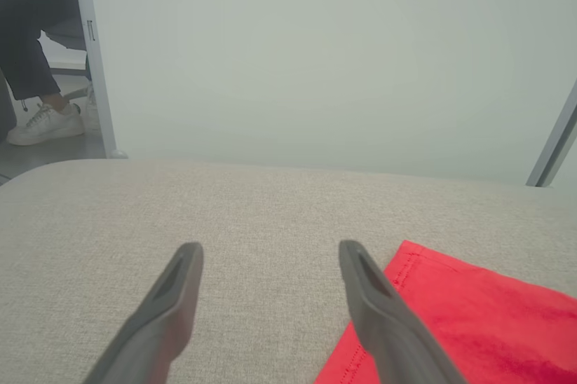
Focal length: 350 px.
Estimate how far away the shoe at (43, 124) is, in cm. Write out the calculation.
Real size ≈ 14.3 cm
Opposite edges: (40, 106), (47, 139)
Apparent size = √((47 - 40)² + (139 - 106)²) = 34 px
Depth = focal length × real size / apparent size = 350 × 14.3 / 34 = 147.2 cm
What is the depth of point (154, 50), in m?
0.672
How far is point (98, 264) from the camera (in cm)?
27.0
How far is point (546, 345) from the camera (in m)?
0.207
